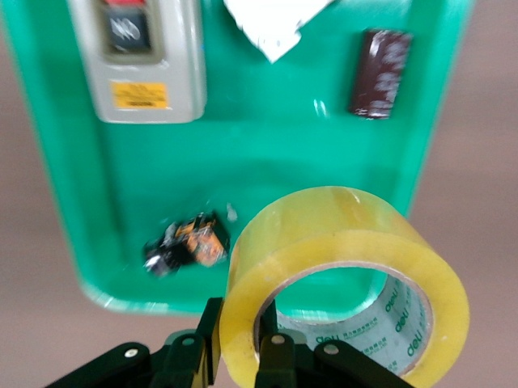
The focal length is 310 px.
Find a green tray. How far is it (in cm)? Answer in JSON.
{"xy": [276, 133], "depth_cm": 23.6}
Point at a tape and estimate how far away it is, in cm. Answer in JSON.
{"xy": [317, 229], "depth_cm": 11.4}
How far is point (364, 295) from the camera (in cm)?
28.0
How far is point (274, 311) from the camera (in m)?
0.15
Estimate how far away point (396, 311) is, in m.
0.16
